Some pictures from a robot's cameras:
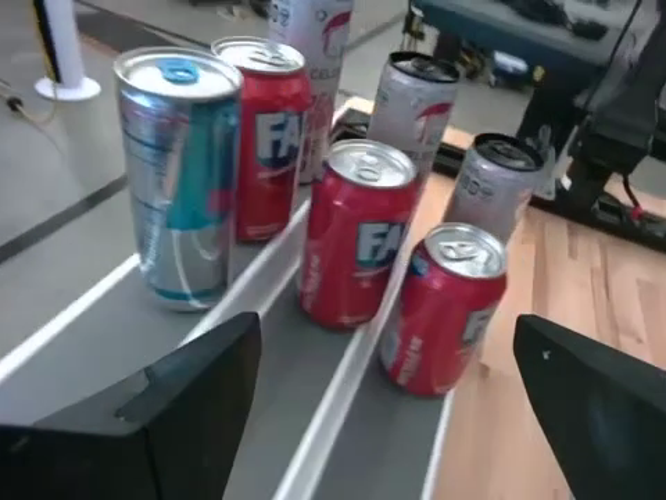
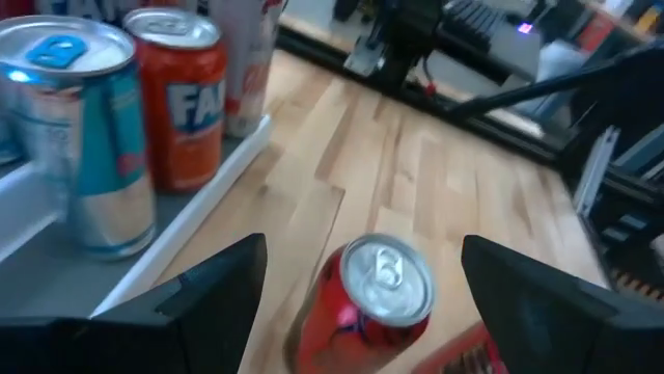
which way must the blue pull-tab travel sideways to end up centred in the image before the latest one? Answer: right
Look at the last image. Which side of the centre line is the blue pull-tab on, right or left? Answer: left
